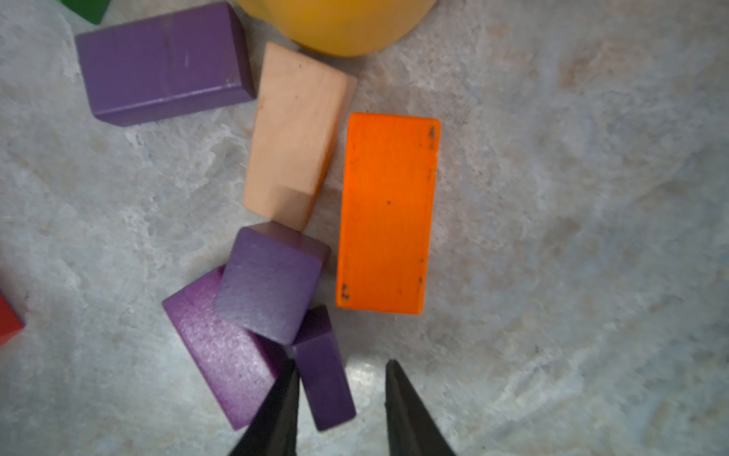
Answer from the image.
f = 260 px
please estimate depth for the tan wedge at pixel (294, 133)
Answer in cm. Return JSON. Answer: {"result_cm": 9.9}
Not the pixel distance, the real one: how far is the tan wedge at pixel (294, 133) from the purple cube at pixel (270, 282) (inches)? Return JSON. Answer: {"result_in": 2.1}
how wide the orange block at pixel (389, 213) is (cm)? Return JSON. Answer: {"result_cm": 3.2}
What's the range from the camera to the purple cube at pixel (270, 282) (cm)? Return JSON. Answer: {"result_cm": 9.1}
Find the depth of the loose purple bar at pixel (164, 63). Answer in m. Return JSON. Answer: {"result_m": 0.096}
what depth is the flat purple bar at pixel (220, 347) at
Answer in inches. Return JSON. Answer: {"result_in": 4.1}
